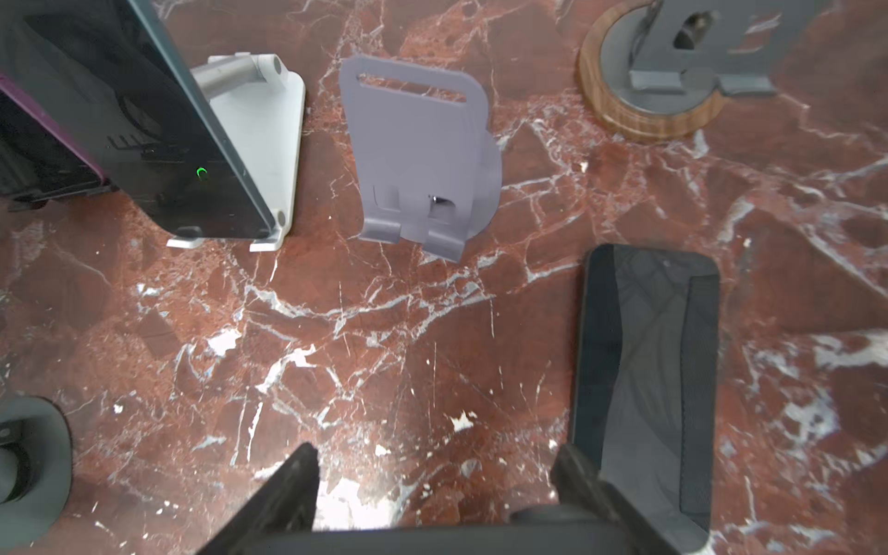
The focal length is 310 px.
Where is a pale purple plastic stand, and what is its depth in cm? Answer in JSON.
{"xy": [417, 158], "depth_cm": 13.9}
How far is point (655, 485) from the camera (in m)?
0.165
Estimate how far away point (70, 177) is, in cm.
19.5
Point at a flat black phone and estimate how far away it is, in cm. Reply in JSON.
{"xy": [644, 384], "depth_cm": 17.2}
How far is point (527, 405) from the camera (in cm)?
18.2
